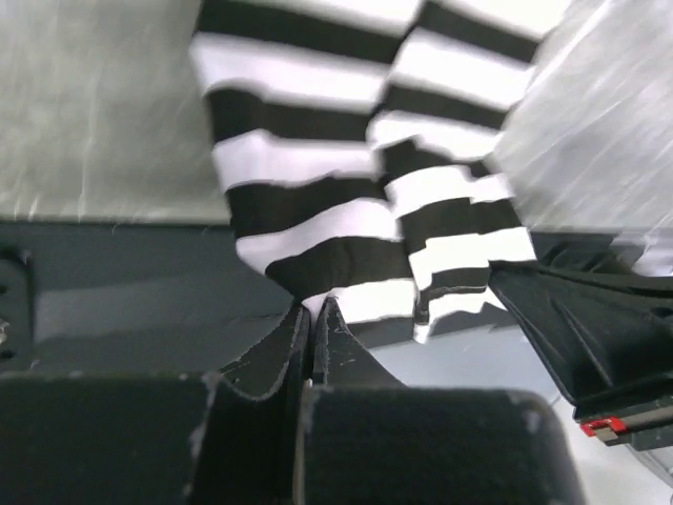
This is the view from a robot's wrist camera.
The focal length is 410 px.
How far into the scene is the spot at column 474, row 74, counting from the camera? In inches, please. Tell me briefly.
The camera is 8.8 inches from the spot at column 474, row 74.
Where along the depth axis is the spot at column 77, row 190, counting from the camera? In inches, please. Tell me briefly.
About 6.8 inches from the camera.
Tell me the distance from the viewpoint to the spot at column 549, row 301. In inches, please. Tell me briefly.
Estimated at 8.3 inches.
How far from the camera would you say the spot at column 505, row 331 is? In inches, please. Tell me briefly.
18.5 inches from the camera.
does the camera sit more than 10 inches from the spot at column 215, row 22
nope
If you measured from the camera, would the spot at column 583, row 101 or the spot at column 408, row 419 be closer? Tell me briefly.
The spot at column 408, row 419 is closer.
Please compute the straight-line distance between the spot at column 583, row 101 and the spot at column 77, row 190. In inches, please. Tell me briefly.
12.5 inches or so.
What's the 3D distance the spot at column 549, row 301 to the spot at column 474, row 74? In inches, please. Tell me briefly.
Best guess: 5.1 inches.
